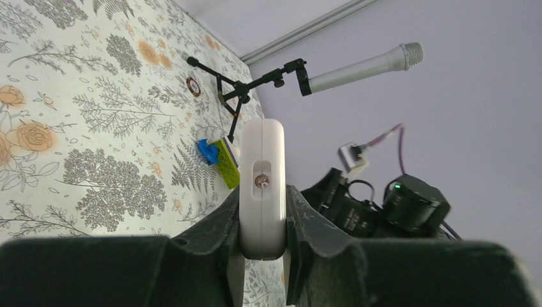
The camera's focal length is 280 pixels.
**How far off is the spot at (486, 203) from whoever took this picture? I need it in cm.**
approx. 71.0 centimetres

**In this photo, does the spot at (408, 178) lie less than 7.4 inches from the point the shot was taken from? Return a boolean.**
false

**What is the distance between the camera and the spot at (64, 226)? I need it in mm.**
approx. 240 millimetres

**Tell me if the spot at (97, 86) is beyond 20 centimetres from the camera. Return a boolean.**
true

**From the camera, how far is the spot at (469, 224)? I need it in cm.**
approx. 72.1 centimetres

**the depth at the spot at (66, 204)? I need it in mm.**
approx. 248 millimetres

